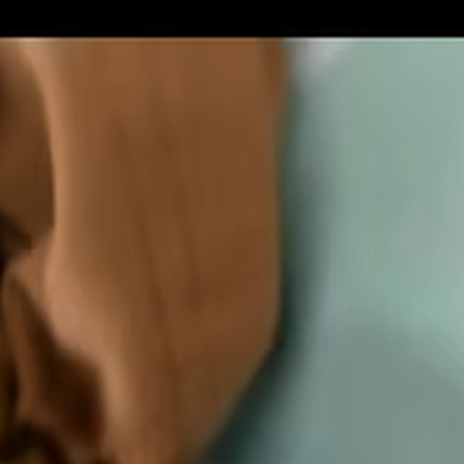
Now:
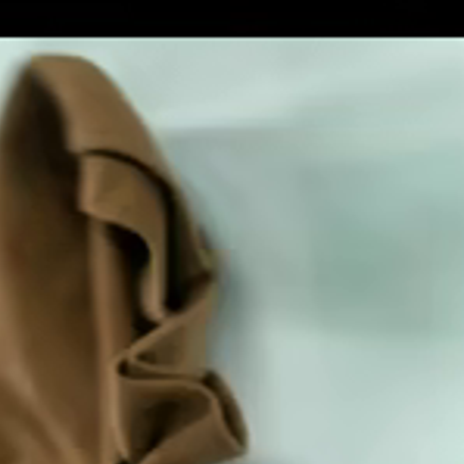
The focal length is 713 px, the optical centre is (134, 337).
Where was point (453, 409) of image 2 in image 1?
out of view
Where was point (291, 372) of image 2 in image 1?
out of view
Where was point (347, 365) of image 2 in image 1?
out of view
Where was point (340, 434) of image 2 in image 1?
out of view
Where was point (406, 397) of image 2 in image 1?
out of view
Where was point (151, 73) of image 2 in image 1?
out of view
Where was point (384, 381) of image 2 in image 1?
out of view
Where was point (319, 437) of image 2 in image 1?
out of view
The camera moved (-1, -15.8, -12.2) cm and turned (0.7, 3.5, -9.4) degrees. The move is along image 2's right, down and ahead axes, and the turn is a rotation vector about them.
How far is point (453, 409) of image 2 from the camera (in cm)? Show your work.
Same point in image 1: out of view, so can't triangulate
Depth ≈ 16.6 cm
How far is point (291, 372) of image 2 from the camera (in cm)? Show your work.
Same point in image 1: out of view, so can't triangulate
Depth ≈ 19.3 cm
